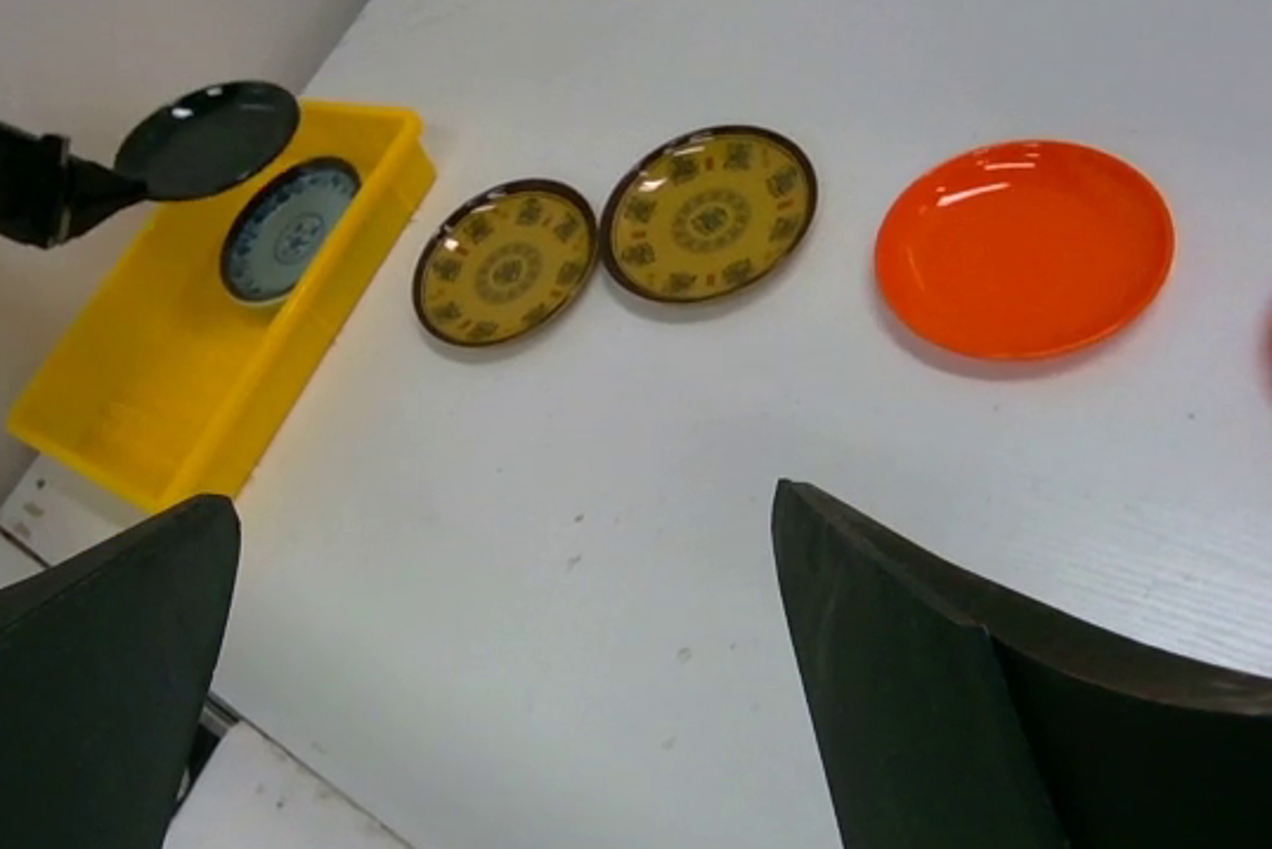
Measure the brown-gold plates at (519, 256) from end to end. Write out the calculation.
Physical size ~ 15.0 cm
Endpoints: (414, 309), (593, 219)
Size in pixels = sqrt((593 - 414)**2 + (309 - 219)**2) = 200 px
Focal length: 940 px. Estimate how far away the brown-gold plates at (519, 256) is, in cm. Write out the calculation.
Depth = focal length * physical size / size in pixels = 940 * 15.0 / 200 = 70.5 cm
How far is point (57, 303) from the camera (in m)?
0.85
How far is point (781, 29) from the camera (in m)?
0.71
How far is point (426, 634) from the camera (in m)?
0.57
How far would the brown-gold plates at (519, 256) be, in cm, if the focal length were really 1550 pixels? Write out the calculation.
Depth = focal length * physical size / size in pixels = 1550 * 15.0 / 200 = 116.2 cm
